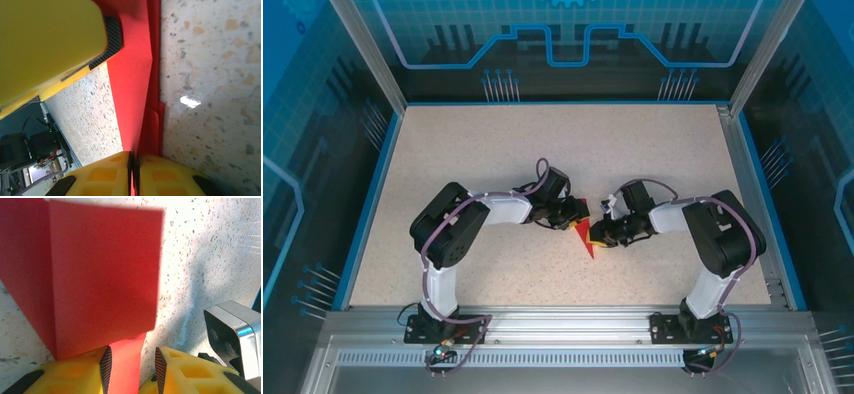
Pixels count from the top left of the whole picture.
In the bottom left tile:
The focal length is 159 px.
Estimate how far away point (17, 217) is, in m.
0.046
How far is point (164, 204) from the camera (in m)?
0.085
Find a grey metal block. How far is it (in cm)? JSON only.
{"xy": [232, 337], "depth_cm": 9.8}
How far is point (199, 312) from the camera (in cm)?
17.4
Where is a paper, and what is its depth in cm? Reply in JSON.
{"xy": [102, 279], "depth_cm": 6.9}
